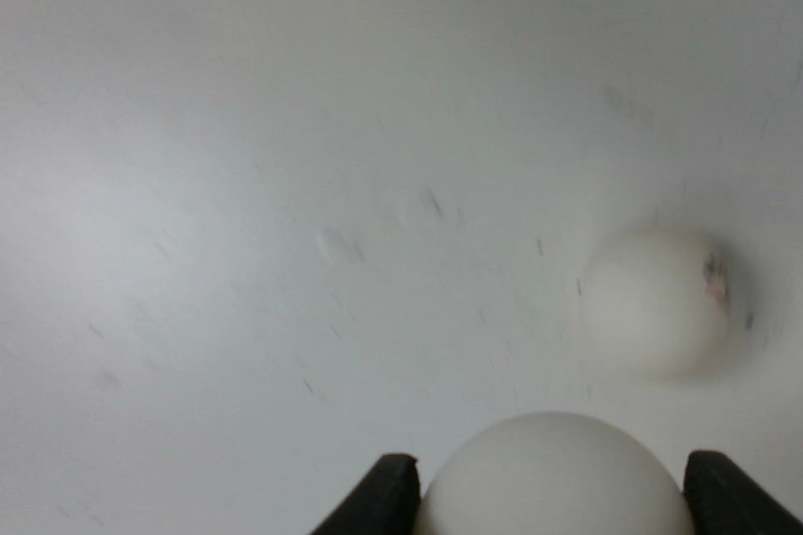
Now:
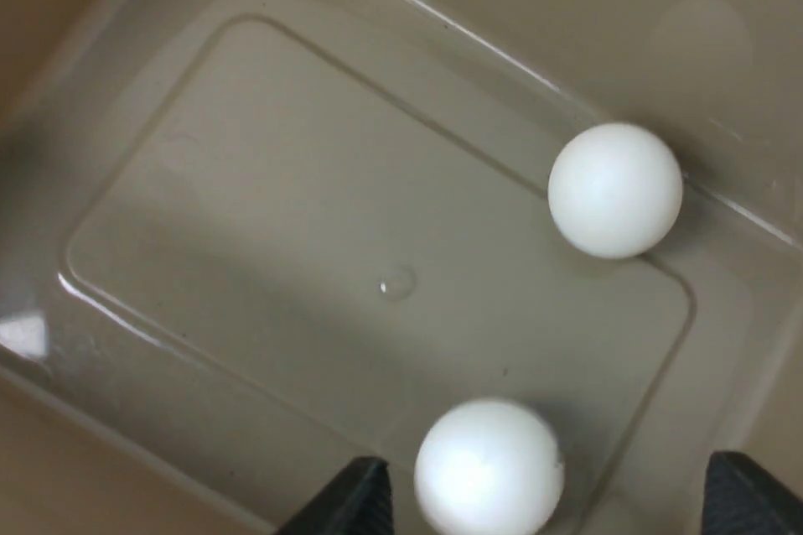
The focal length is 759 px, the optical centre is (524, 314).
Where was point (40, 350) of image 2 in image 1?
out of view
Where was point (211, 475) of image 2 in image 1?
out of view
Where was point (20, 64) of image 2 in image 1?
out of view
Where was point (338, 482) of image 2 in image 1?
on the gripper
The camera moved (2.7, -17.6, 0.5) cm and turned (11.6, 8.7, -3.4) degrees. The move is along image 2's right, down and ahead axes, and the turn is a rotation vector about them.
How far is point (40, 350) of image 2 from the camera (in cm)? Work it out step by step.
Match in image 1: out of view, so can't triangulate
Depth ~ 21.5 cm
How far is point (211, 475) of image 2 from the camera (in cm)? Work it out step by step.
Match in image 1: out of view, so can't triangulate
Depth ~ 21.8 cm
